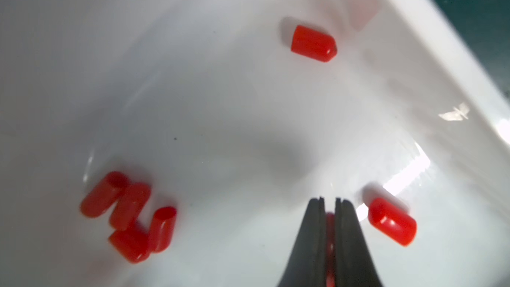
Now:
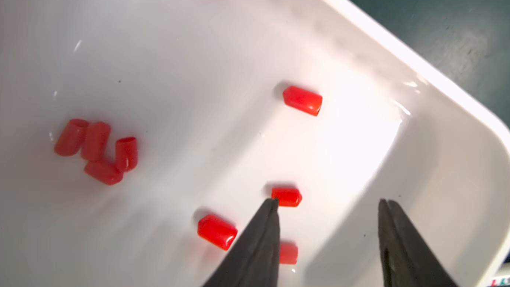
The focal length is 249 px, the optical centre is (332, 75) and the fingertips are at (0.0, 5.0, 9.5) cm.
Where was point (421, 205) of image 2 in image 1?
out of view
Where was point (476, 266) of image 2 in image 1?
out of view
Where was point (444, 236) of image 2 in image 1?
out of view
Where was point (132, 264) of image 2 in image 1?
out of view
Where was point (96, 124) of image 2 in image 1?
[137, 184]
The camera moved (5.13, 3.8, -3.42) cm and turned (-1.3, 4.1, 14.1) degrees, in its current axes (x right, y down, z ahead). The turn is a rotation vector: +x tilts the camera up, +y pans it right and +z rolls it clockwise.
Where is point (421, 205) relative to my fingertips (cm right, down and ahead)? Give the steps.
Same point in image 1: out of view, so can't triangulate
Estimated depth ≈ 17.2 cm
Right of the camera ≈ 6.2 cm
Down from the camera ≈ 8.5 cm
From the fingertips = (right, down, depth) − fingertips = (6.2, 8.5, 17.2) − (0.0, 5.0, 9.5) = (6.2, 3.5, 7.7) cm
Between the fingers? no
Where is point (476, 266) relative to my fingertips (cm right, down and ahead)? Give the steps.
Same point in image 1: out of view, so can't triangulate
Estimated depth ≈ 13.5 cm
Right of the camera ≈ 7.8 cm
Down from the camera ≈ 9.8 cm
From the fingertips = (right, down, depth) − fingertips = (7.8, 9.8, 13.5) − (0.0, 5.0, 9.5) = (7.8, 4.8, 4.0) cm
Between the fingers? no
